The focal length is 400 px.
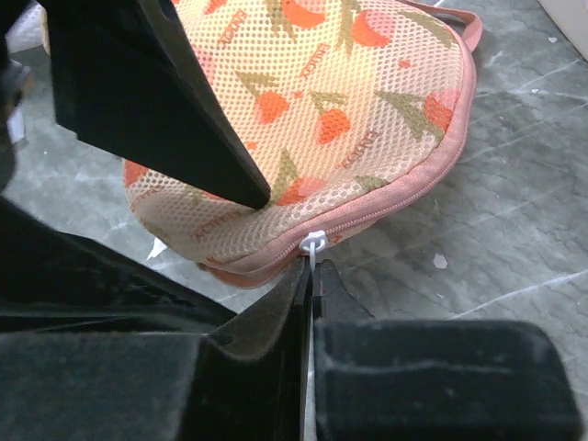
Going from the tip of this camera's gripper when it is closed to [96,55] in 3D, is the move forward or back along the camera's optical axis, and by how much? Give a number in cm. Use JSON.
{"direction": "back", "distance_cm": 3.8}

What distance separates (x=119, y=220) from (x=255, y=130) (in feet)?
0.42

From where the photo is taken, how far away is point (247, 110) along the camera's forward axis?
0.19m

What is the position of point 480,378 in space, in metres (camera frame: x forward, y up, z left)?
(0.030, -0.012, -0.015)

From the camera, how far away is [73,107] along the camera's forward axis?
0.431 feet

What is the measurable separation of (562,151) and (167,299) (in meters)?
0.20

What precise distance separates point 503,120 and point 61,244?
211mm

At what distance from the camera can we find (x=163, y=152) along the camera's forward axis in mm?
142

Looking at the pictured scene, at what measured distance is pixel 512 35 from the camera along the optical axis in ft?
0.72

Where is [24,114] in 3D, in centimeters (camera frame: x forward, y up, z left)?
(31.7, 8.0, 20.2)

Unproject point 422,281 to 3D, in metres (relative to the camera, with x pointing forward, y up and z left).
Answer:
(0.195, -0.031, -0.064)

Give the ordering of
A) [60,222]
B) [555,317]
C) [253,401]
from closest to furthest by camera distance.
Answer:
[253,401] → [555,317] → [60,222]

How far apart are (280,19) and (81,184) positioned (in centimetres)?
17.5

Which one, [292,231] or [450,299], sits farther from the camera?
[450,299]

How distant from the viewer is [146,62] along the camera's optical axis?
11.0 centimetres

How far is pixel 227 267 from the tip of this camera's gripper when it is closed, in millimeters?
32

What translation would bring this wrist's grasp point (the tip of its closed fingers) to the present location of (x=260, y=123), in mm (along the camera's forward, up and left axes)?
(35, 62, 23)

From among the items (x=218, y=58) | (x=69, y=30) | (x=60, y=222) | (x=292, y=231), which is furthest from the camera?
(x=60, y=222)

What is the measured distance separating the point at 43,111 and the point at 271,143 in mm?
226

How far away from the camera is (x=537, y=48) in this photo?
21.3cm

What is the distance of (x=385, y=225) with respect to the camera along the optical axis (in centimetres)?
20.9

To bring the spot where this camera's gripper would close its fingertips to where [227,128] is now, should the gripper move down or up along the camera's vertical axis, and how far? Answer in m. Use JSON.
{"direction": "up", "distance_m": 0.048}

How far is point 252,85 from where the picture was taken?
0.19 metres

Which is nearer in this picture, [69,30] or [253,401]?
[253,401]

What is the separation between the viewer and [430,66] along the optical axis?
16.4cm

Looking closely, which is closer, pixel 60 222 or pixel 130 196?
pixel 130 196

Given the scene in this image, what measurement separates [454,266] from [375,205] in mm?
80
